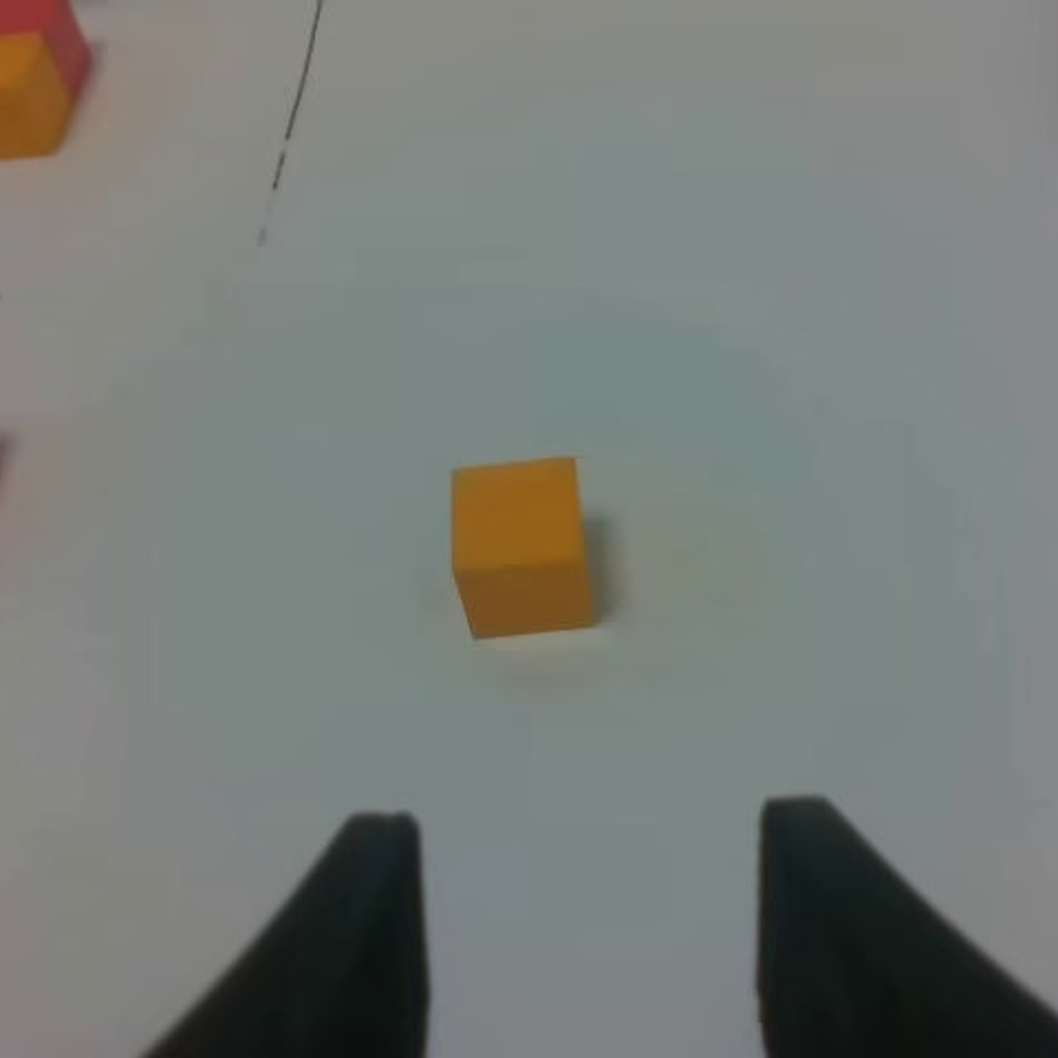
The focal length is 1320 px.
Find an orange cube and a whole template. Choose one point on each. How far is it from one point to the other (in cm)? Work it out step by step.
Orange cube: pixel (525, 545), depth ≈ 39.1 cm
Whole template: pixel (14, 76), depth ≈ 59.2 cm
Offset across the image ≈ 30.5 cm
Depth offset = 59.2 − 39.1 = 20.1 cm
Straight-line distance = √(offset across the image² + depth offset²) = √(30.5² + 20.1²) = 36.5 cm
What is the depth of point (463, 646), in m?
0.42
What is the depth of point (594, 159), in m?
0.57
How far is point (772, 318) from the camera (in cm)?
49.7
